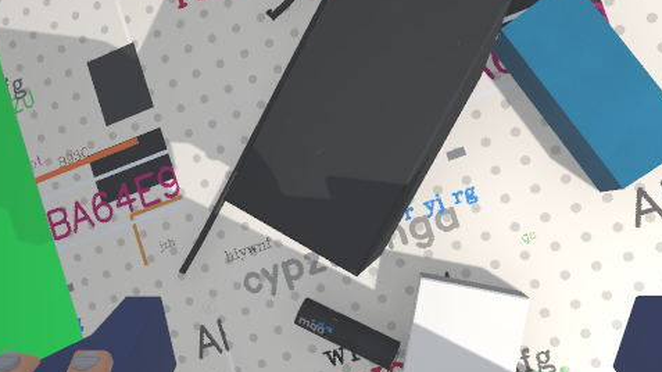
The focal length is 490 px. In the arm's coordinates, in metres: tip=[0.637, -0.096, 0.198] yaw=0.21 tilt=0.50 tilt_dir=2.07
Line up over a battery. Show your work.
Battery: pixel (347, 333)
Going straight down, the gripper lands at: (409, 272)
Error right in the picture ≈ -0.028 m
Error up in the picture ≈ -0.028 m
Picture right, in the arm's axes = (cos(yaw), sin(yaw)) = (cos(0.21), sin(0.21)) = (0.978, 0.208)
Picture up, in the arm's axes = (-sin(yaw), cos(yaw)) = (-0.208, 0.978)
Move = error right × picture right + error up × picture up = -0.028 × (0.978, 0.208) + (-0.028) × (-0.208, 0.978) = (-0.022, -0.033) m
Target = tip + move = (0.637, -0.096) + (-0.022, -0.033) = (0.615, -0.129) m
Length of the move = √((-0.022)² + (-0.033)²) = 0.040 m
Lined up before moving (within 0.02 m)? 0.040 ≥ 0.02, so no
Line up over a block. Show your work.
Block: pixel (591, 89)
Going straight down, the gripper lands at: (409, 272)
Error right in the picture ≈ 0.073 m
Error up in the picture ≈ 0.078 m
Picture right, in the arm's axes = (cos(yaw), sin(yaw)) = (cos(0.21), sin(0.21)) = (0.978, 0.208)
Picture up, in the arm's axes = (-sin(yaw), cos(yaw)) = (-0.208, 0.978)
Move = error right × picture right + error up × picture up = 0.073 × (0.978, 0.208) + 0.078 × (-0.208, 0.978) = (0.055, 0.091) m
Target = tip + move = (0.637, -0.096) + (0.055, 0.091) = (0.692, -0.005) m
Length of the move = √(0.055² + 0.091²) = 0.106 m
Lined up before moving (within 0.02 m)? 0.106 ≥ 0.02, so no
